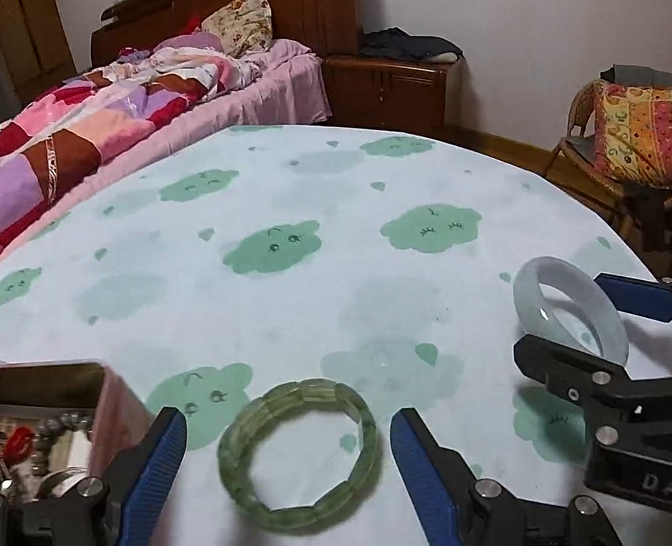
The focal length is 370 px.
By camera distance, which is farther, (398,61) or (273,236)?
(398,61)

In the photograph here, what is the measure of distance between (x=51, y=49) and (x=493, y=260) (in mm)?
3712

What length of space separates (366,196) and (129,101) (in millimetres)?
1016

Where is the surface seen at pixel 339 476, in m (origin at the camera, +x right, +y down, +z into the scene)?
(0.003, 0.082, 0.133)

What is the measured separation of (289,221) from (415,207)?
9.0 centimetres

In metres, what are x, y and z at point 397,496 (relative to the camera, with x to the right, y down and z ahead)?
(0.027, 0.087, 0.125)

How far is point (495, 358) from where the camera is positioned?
169mm

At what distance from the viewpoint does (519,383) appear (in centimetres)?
15.7

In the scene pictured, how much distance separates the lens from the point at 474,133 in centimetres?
166.9

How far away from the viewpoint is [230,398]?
0.16 m

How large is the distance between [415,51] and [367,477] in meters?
1.58

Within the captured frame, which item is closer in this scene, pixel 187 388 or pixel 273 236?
pixel 187 388

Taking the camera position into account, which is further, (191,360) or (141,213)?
(141,213)

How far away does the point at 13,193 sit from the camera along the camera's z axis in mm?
568

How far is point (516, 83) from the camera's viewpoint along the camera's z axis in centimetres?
141.2

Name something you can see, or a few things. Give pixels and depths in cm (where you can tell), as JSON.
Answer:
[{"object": "patchwork quilt", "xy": [45, 144], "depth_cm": 67.6}, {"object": "cloud-print tablecloth", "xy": [313, 275], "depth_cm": 21.6}, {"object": "open metal tin", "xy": [15, 372], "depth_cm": 12.3}, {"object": "pale grey-white bangle", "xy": [570, 311]}, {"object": "green beaded bracelet", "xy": [301, 456]}]

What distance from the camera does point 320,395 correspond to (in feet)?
0.51

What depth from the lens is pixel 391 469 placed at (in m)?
0.13
